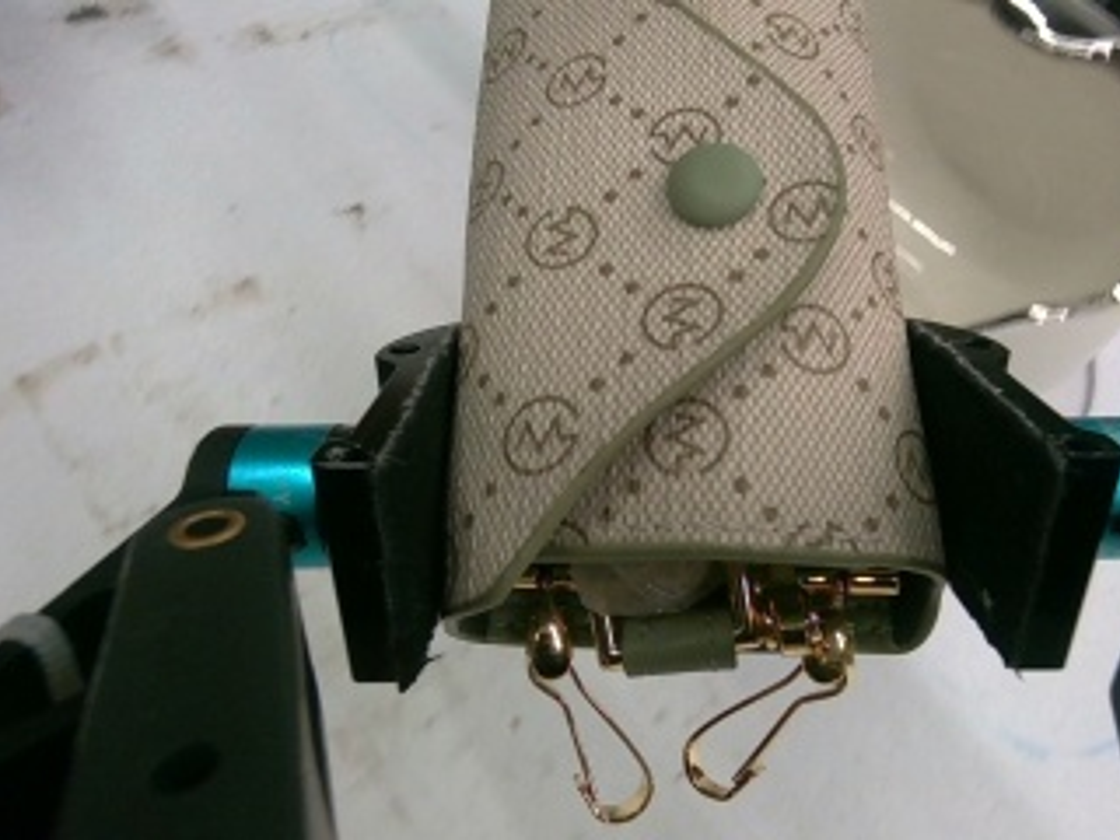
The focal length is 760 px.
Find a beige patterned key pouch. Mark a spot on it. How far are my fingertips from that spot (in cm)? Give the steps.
Where the fingertips would meet: at (682, 463), depth ≈ 11.2 cm
Beige patterned key pouch: at (691, 498), depth ≈ 8.7 cm
Ahead = object depth - fingertip depth = 8.7 - 11.2 = -2.5 cm
Right of the fingertips ≈ -0.1 cm
Down from the fingertips ≈ 0.3 cm
Total distance = sqrt(ahead^2 + right^2 + down^2) = sqrt((-2.5)^2 + (-0.1)^2 + 0.3^2) = 2.5 cm
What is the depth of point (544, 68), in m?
0.110
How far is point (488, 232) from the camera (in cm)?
10.2
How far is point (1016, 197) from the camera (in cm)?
22.3
